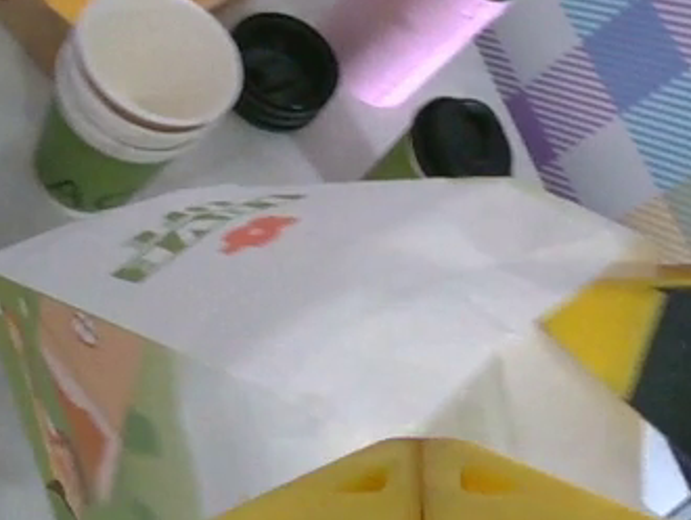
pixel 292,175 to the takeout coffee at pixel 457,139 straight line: 138mm
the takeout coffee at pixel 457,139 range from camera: 572mm
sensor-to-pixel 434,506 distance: 76mm
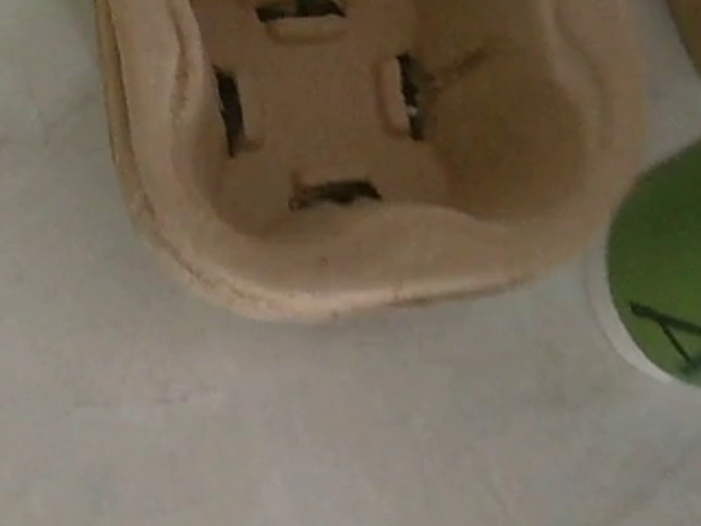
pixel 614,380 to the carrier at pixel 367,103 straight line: 106mm
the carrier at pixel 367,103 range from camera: 212mm
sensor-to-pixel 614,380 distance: 251mm
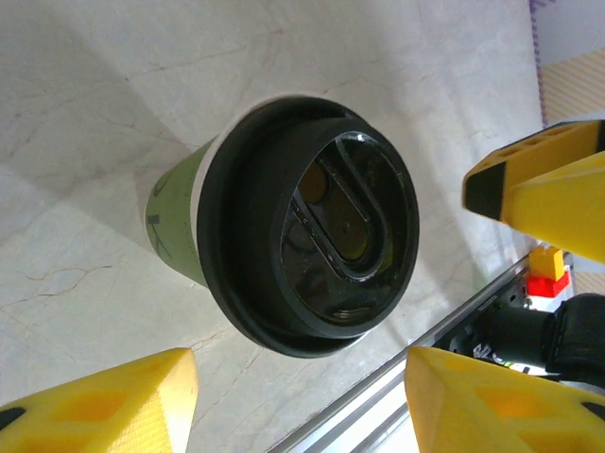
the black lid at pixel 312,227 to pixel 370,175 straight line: 32mm
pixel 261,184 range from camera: 108mm
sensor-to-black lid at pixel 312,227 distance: 115mm
